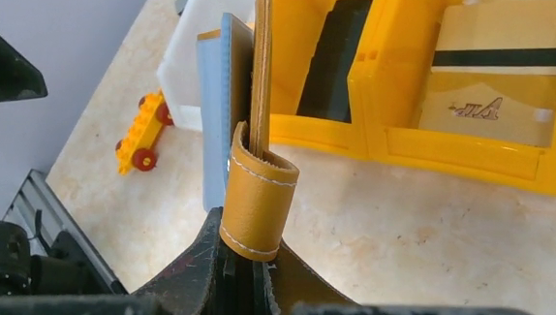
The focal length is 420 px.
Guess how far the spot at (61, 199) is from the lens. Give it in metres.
About 0.618 m
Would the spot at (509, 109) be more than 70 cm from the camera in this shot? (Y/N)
N
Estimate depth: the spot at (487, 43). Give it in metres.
About 0.304 m
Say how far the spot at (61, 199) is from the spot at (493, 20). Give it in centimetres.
About 59.8 cm
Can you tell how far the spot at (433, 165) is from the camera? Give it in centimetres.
About 28.2 cm
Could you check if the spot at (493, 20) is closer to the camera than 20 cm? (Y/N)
N
